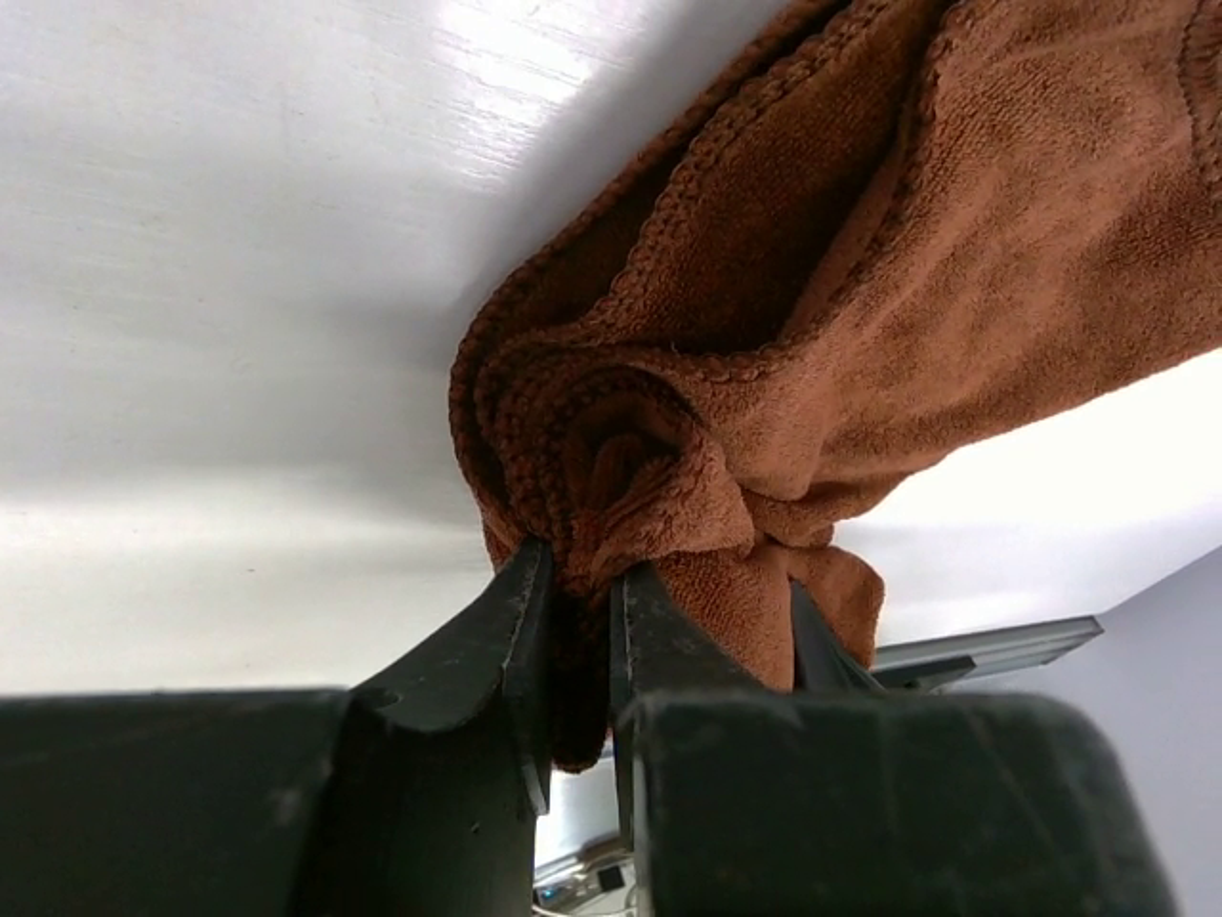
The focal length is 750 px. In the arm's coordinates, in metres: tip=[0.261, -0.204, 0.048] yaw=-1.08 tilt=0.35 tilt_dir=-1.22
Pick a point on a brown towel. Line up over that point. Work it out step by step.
Brown towel: at (927, 228)
Spot straight below the gripper: (535, 420)
Offset right in the picture ≈ 0.069 m
Offset up in the picture ≈ 0.049 m
Picture right, in the arm's axes = (cos(yaw), sin(yaw)) = (cos(-1.08), sin(-1.08)) = (0.471, -0.882)
Picture up, in the arm's axes = (-sin(yaw), cos(yaw)) = (0.882, 0.471)
Move = offset right × picture right + offset up × picture up = 0.069 × (0.471, -0.882) + 0.049 × (0.882, 0.471) = (0.076, -0.038) m
Goal = tip + move = (0.261, -0.204) + (0.076, -0.038) = (0.337, -0.242) m
Distance to move = √(0.076² + (-0.038)²) = 0.085 m
Lined up to begin with (within 0.02 m)? 0.085 ≥ 0.02, so no
